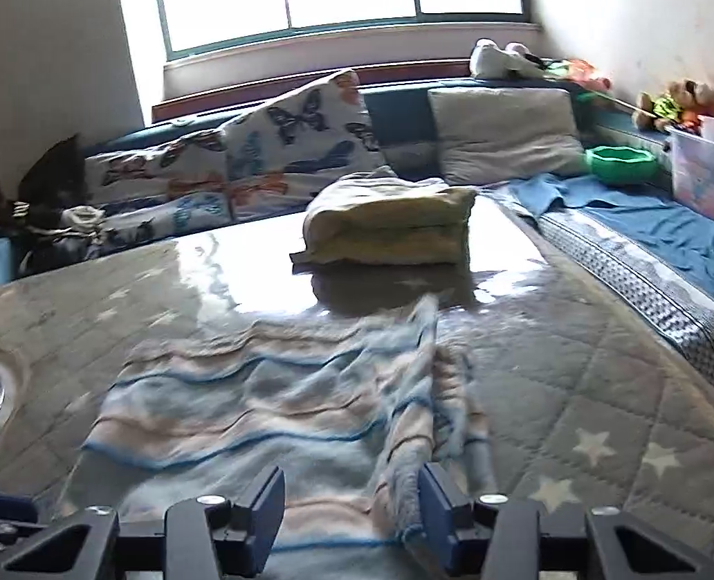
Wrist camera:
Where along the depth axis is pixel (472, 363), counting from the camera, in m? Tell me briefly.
The image puts pixel (472, 363) at a depth of 0.30 m.
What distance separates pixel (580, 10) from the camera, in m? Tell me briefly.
The camera's distance to pixel (580, 10) comes out to 2.15 m.
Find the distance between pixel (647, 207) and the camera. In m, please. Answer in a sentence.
From the viewpoint of this photo, pixel (647, 207) is 1.40 m away.
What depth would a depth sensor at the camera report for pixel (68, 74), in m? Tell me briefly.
The z-distance from the camera to pixel (68, 74) is 1.84 m.
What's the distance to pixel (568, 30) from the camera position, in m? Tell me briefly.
Pixel (568, 30) has a depth from the camera of 2.33 m.
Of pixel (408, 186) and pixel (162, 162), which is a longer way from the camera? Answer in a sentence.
Given pixel (408, 186) and pixel (162, 162), the farther one from the lens is pixel (162, 162).
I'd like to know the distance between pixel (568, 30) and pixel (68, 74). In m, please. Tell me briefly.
The 3D distance between pixel (568, 30) and pixel (68, 74) comes to 2.44 m.
